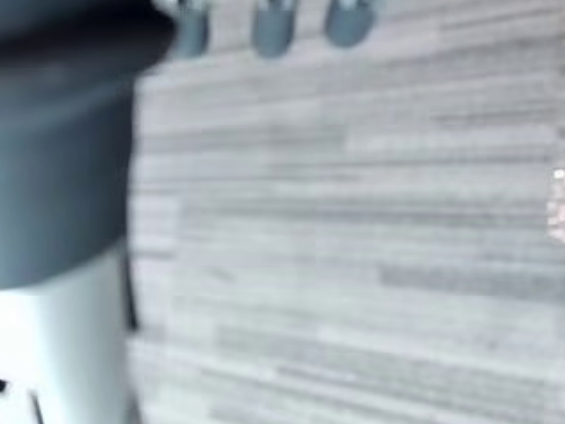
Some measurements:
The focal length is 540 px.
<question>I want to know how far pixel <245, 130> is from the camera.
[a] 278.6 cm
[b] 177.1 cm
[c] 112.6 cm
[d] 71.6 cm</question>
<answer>d</answer>
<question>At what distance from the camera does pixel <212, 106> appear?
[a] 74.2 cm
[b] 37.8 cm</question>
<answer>a</answer>
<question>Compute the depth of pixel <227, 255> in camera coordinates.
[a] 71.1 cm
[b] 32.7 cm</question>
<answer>a</answer>
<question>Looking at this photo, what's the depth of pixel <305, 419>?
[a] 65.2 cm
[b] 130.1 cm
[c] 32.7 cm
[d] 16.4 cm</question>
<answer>a</answer>
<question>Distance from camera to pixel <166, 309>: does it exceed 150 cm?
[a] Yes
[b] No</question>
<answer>b</answer>
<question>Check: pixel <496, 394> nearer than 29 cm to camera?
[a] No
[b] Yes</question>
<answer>a</answer>
